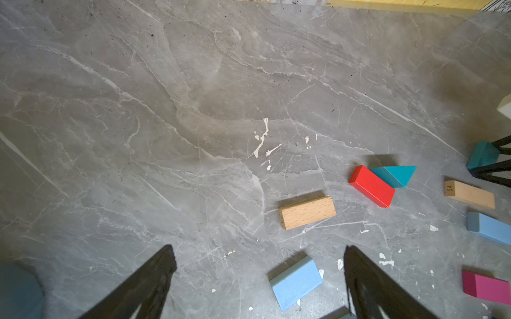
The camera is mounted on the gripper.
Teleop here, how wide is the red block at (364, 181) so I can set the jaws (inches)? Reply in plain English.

The estimated width of the red block at (364, 181) is 1.3 in.

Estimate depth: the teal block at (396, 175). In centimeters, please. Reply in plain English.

The teal block at (396, 175) is at a depth of 25.3 cm.

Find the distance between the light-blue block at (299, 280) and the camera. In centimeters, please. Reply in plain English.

The light-blue block at (299, 280) lies at roughly 21.6 cm from the camera.

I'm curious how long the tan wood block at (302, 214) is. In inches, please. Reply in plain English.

The overall length of the tan wood block at (302, 214) works out to 3.0 in.

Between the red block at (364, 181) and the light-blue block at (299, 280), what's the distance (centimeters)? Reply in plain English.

Going straight from the red block at (364, 181) to the light-blue block at (299, 280) covers 15.7 cm.

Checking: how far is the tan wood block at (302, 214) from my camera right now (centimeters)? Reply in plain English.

In camera coordinates, the tan wood block at (302, 214) has a depth of 23.5 cm.

